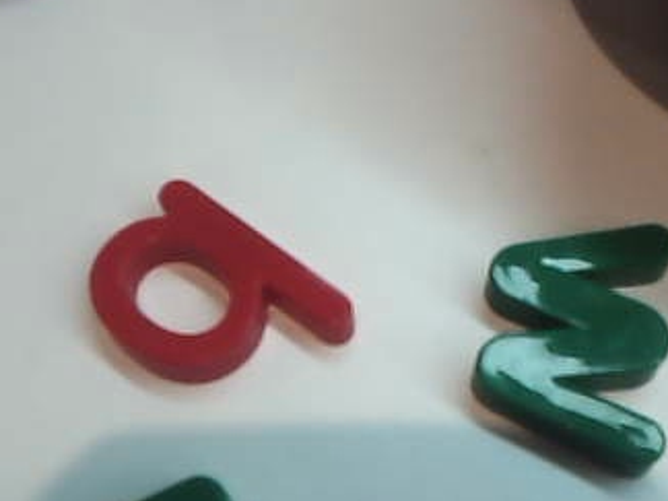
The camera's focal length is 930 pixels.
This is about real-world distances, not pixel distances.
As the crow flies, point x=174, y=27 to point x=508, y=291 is 2.6 in.
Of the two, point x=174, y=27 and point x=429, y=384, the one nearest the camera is point x=429, y=384.
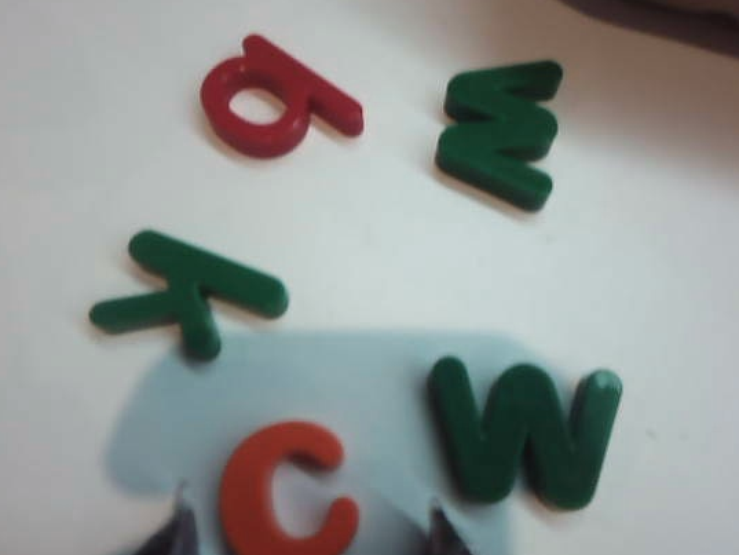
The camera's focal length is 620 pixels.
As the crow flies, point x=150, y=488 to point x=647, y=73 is 5.2 in.
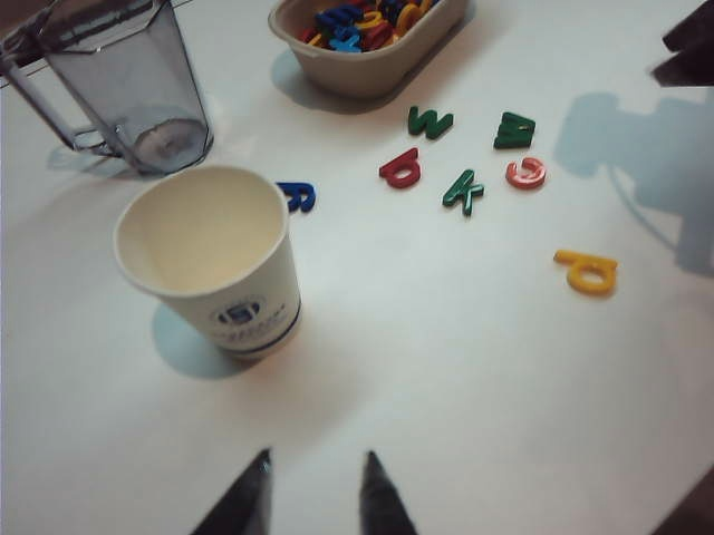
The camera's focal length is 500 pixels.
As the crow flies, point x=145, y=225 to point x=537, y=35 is 13.4 in.
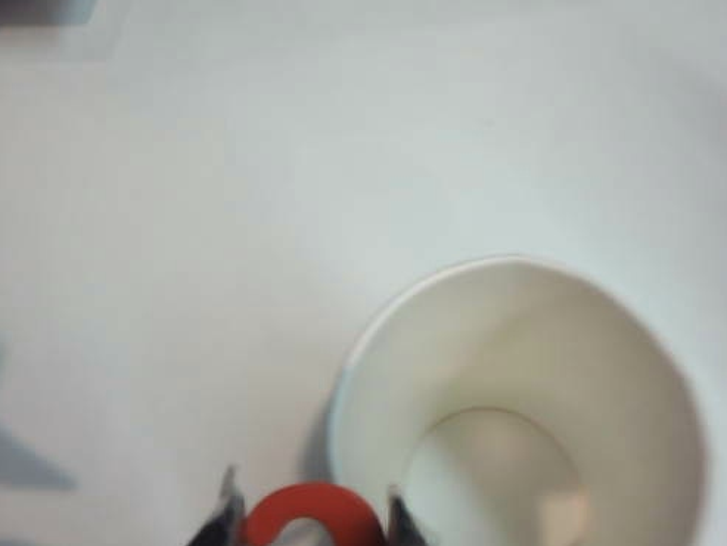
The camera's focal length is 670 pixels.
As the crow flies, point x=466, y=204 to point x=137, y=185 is 5.3 in.
